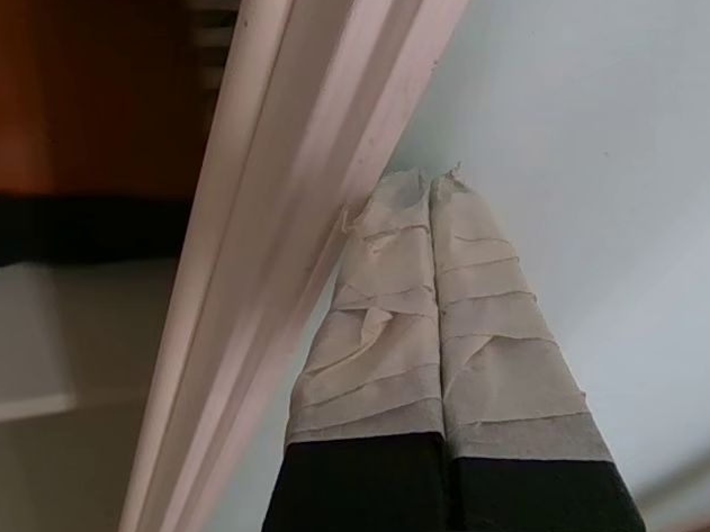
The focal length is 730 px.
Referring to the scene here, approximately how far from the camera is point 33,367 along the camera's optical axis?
382mm

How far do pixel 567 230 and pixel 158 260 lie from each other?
283 millimetres

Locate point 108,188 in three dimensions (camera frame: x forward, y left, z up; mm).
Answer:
(364, 123, 40)

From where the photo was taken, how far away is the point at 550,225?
0.219 meters

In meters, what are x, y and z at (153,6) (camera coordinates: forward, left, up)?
(0.385, 0.108, 0.141)

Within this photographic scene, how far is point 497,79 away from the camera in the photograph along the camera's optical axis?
0.538 feet

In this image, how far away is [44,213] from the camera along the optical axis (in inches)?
14.01

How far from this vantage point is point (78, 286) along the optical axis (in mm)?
415

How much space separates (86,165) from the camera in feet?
1.172

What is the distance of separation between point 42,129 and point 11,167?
0.075ft

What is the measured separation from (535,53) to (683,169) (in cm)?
8.2

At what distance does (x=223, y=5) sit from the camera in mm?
395

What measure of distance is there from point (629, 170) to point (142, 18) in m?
0.274

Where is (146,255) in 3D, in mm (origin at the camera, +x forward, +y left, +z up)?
(399, 113, 6)

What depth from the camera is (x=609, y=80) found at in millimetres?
177

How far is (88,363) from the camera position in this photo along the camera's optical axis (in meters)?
0.393
